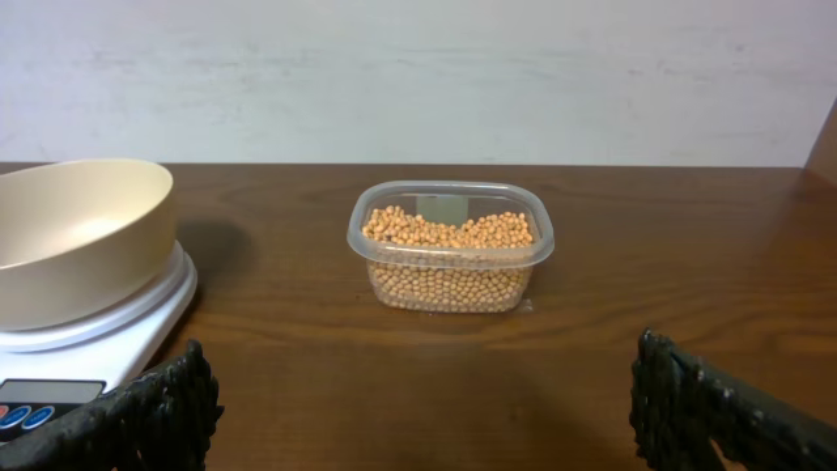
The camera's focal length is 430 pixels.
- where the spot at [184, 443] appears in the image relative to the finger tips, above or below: Below.
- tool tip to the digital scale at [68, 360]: 0.300 meters.
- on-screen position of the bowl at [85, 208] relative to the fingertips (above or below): Above.
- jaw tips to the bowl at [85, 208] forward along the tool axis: 0.270 meters.
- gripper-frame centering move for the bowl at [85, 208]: 0.290 meters left and 0.062 meters down.
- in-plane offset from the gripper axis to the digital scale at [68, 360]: 0.231 meters left and 0.122 meters down.
